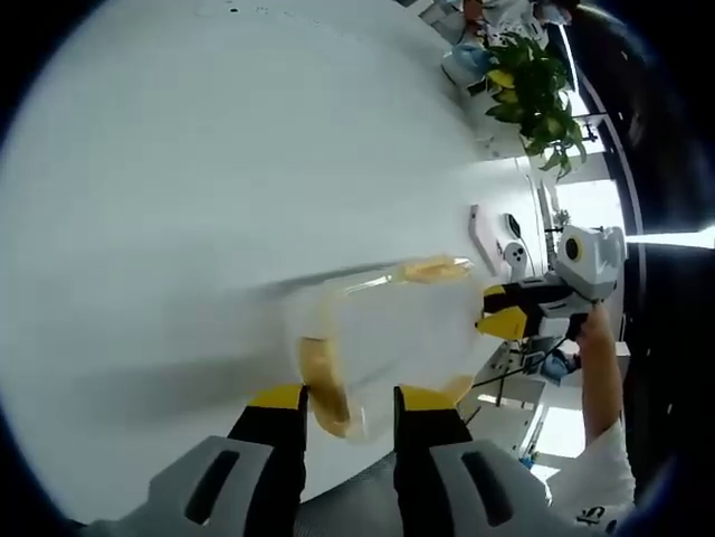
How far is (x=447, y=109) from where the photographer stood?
1.221 ft

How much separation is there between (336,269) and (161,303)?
0.455 feet

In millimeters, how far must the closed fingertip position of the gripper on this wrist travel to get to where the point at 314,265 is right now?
88

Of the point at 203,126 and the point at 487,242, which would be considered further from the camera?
the point at 487,242

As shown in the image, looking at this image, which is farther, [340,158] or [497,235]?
[497,235]

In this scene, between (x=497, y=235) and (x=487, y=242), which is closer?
(x=487, y=242)

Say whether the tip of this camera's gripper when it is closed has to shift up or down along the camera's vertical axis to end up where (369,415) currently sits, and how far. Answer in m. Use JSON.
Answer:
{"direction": "down", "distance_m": 0.091}

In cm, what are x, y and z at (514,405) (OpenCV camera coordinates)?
(231.9, 184.6, 242.3)

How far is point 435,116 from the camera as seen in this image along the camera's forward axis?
330 mm

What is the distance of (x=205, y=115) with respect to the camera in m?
0.124

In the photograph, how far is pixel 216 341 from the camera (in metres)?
0.135

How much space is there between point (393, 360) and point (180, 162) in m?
0.258

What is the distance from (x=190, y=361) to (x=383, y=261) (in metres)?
0.189

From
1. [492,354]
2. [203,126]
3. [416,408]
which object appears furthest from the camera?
[492,354]

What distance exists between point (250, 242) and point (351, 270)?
0.089m

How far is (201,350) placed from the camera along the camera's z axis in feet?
0.420

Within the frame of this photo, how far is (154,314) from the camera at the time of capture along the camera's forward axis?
11.0cm

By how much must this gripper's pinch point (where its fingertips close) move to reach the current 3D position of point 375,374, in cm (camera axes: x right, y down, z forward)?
(2.5, 4.4, 9.2)

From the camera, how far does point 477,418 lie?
80.60 inches

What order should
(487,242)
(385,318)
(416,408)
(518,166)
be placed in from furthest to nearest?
(518,166) → (487,242) → (385,318) → (416,408)

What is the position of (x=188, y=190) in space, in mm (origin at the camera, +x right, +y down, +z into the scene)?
(-112, -58, 124)

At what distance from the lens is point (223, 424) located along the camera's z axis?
13.0 centimetres

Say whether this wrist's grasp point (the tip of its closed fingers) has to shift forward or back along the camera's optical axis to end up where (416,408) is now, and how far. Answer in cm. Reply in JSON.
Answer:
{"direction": "back", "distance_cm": 3.9}

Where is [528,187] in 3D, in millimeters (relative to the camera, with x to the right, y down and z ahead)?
(949, -481, 943)

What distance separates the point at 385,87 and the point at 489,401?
345.1cm

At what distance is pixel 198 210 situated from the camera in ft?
0.425

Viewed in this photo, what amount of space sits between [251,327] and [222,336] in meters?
0.022
